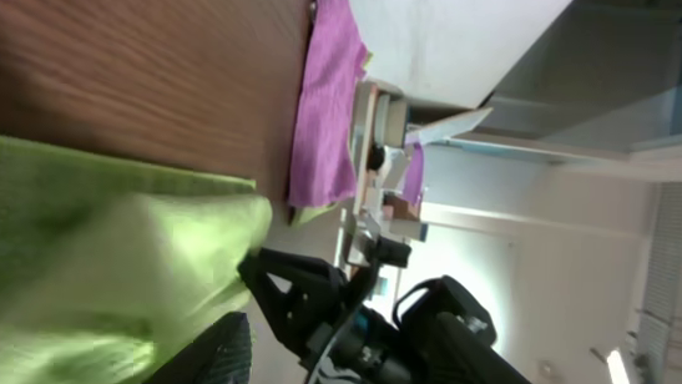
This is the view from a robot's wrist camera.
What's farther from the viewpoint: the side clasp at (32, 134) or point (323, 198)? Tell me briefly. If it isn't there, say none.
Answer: none
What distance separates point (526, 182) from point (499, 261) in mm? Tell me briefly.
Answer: Best guess: 696 mm.
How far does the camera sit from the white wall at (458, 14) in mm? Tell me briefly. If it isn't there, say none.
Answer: The white wall at (458, 14) sits about 750 mm away.
